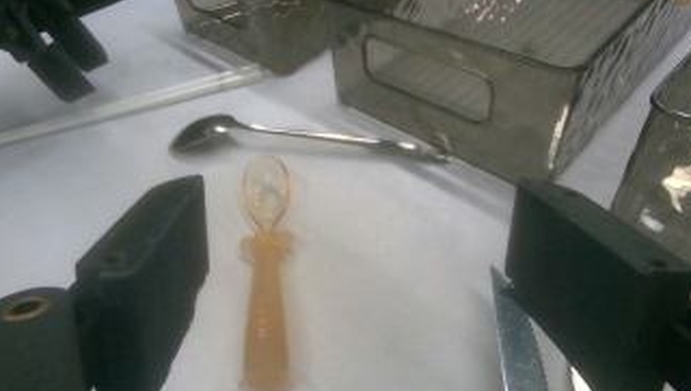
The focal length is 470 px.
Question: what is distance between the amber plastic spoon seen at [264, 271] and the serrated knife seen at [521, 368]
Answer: 11.5 cm

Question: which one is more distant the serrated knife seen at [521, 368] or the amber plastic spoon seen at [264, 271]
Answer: the amber plastic spoon

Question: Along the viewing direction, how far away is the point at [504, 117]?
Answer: 23.4 cm

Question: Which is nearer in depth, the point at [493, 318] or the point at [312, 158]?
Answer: the point at [493, 318]

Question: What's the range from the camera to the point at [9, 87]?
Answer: 38.3 cm

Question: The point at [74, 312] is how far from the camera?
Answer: 6.4 cm

